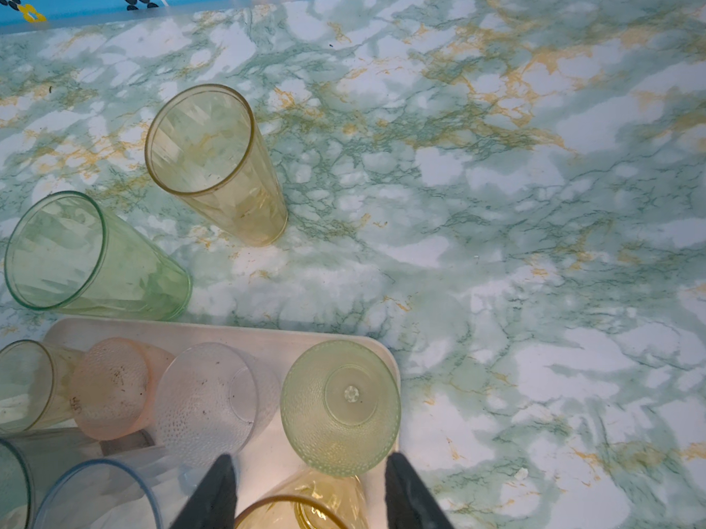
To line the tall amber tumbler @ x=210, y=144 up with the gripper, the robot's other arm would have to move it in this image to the right.
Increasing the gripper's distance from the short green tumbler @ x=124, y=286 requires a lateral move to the right.
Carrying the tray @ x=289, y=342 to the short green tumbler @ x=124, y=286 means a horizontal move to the left in the frame.
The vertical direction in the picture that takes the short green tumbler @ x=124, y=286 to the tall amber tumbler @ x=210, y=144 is up.
